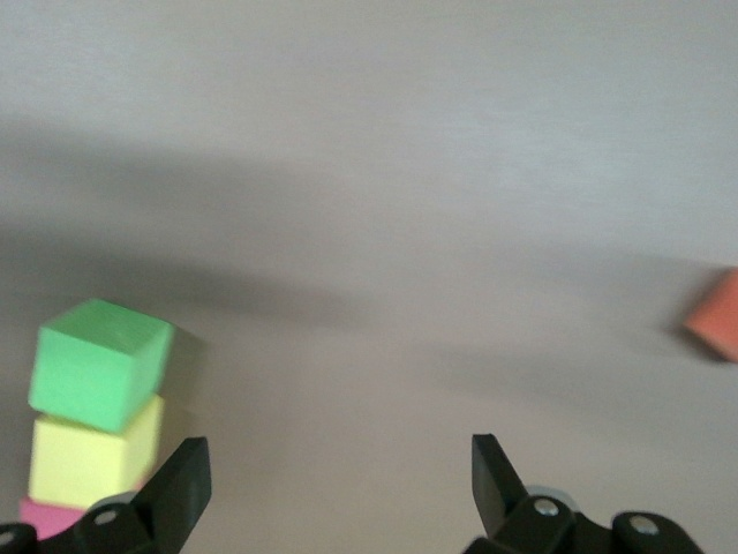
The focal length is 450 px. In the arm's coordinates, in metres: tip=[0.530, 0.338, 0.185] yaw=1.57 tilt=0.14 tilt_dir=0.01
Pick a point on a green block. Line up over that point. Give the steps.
Green block: pixel (99, 364)
Going straight down, the gripper lands at: (354, 295)
Error right in the image ≈ -0.160 m
Error up in the image ≈ -0.022 m
Image right, in the arm's axes = (cos(yaw), sin(yaw)) = (cos(1.57), sin(1.57)) = (0.001, 1.000)
Image up, in the arm's axes = (-sin(yaw), cos(yaw)) = (-1.000, 0.001)
Move = error right * image right + error up * image up = -0.160 * (0.001, 1.000) + (-0.022) * (-1.000, 0.001) = (0.022, -0.160) m
Target = tip + move = (0.530, 0.338) + (0.022, -0.160) = (0.552, 0.178) m
Length of the move = sqrt(0.022^2 + (-0.160)^2) = 0.162 m
Lined up before moving (within 0.02 m)? 0.162 >= 0.02, so no
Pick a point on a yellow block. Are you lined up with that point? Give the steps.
Yellow block: pixel (92, 459)
Going straight down, the gripper lands at: (354, 295)
Error right in the image ≈ -0.173 m
Error up in the image ≈ -0.088 m
Image right, in the arm's axes = (cos(yaw), sin(yaw)) = (cos(1.57), sin(1.57)) = (0.001, 1.000)
Image up, in the arm's axes = (-sin(yaw), cos(yaw)) = (-1.000, 0.001)
Move = error right * image right + error up * image up = -0.173 * (0.001, 1.000) + (-0.088) * (-1.000, 0.001) = (0.088, -0.173) m
Target = tip + move = (0.530, 0.338) + (0.088, -0.173) = (0.618, 0.165) m
Length of the move = sqrt(0.088^2 + (-0.173)^2) = 0.194 m
Lined up (within 0.02 m)? 0.194 >= 0.02, so no
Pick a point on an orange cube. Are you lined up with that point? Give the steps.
Orange cube: pixel (717, 314)
Going straight down, the gripper lands at: (354, 295)
Error right in the image ≈ 0.271 m
Error up in the image ≈ -0.014 m
Image right, in the arm's axes = (cos(yaw), sin(yaw)) = (cos(1.57), sin(1.57)) = (0.001, 1.000)
Image up, in the arm's axes = (-sin(yaw), cos(yaw)) = (-1.000, 0.001)
Move = error right * image right + error up * image up = 0.271 * (0.001, 1.000) + (-0.014) * (-1.000, 0.001) = (0.014, 0.271) m
Target = tip + move = (0.530, 0.338) + (0.014, 0.271) = (0.544, 0.609) m
Length of the move = sqrt(0.014^2 + 0.271^2) = 0.271 m
Lined up (within 0.02 m)? 0.271 >= 0.02, so no
